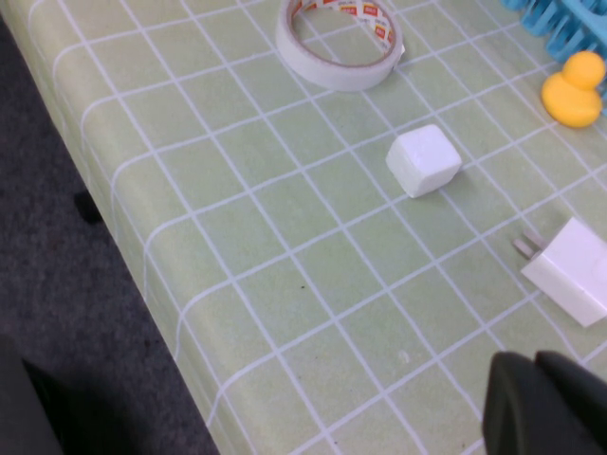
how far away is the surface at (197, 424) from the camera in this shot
About 81.8 cm.

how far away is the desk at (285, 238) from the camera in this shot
About 35.3 cm.

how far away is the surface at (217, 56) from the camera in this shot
About 41.2 cm.

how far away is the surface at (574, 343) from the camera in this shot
About 36.3 cm.

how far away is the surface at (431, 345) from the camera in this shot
About 33.9 cm.

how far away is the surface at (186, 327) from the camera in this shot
About 32.6 cm.

